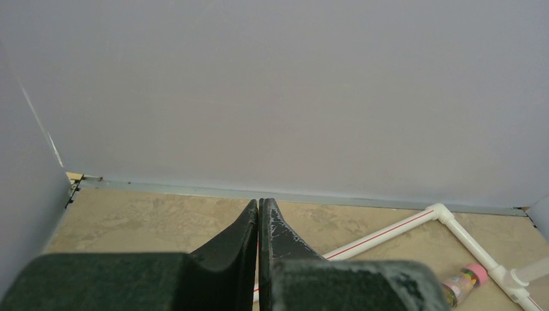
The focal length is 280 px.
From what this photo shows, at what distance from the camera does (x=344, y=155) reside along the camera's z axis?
1.886ft

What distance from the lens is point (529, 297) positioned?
1.790 feet

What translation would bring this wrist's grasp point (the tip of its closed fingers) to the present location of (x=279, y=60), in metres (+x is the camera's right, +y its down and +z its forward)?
(0.009, -0.174, 0.275)

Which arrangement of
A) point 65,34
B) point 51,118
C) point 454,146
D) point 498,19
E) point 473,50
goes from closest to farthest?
point 65,34 < point 498,19 < point 473,50 < point 51,118 < point 454,146

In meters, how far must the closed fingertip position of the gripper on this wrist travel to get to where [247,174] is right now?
0.450

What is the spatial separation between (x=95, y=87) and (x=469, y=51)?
0.593 m

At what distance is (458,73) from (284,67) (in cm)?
29.2

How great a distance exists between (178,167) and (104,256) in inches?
22.24

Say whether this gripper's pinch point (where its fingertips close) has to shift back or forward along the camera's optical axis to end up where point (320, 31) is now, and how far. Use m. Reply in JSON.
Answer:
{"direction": "forward", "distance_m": 0.250}

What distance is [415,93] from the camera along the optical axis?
48.2 centimetres

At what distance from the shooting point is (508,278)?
1.825 feet

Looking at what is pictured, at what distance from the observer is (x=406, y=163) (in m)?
0.606

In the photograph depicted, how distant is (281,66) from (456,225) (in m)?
0.549

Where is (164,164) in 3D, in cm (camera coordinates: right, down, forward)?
(-23.0, 1.2, 55.7)

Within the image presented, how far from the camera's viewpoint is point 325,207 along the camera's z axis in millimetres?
632

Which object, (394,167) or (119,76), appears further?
(394,167)

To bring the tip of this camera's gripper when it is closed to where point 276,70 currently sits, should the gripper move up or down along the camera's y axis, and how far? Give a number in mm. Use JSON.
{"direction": "up", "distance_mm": 161}

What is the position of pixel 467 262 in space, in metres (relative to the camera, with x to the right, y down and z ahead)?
(0.413, 0.226, 0.601)

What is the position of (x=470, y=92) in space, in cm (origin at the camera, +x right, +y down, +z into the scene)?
(34.2, -11.6, 48.9)

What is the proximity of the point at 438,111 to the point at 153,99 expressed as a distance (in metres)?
0.505

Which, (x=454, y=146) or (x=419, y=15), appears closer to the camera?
(x=419, y=15)

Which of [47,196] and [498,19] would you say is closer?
[498,19]

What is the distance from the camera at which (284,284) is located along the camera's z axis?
3.1cm

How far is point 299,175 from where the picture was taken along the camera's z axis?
605mm

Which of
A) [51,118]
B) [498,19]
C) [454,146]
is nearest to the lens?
[498,19]

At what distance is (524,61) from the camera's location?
45.4 centimetres

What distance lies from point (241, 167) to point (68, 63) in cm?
33.0
